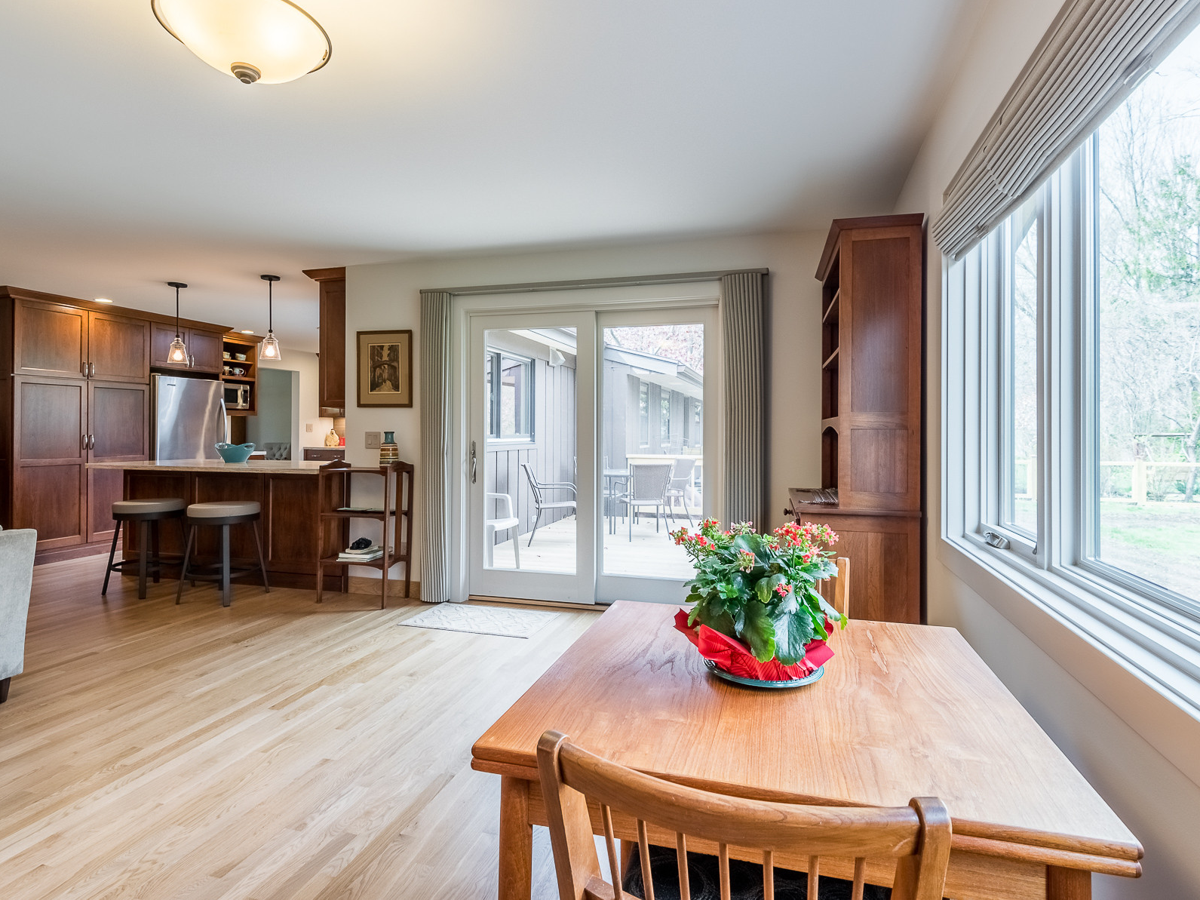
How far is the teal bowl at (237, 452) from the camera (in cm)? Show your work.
Edge pixels: (214, 449), (254, 449)
Real size ≈ 33.3 cm
Size in the image = 254 − 214 = 40 px
Focal length ≈ 670 px
Depth = focal length × real size / size in the image = 670 × 33.3 / 40 = 557.8 cm
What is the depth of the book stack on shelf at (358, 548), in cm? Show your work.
Edge pixels: (338, 554), (383, 554)
Real size ≈ 32.0 cm
Size in the image = 383 − 338 = 45 px
Depth = focal length × real size / size in the image = 670 × 32.0 / 45 = 476.4 cm
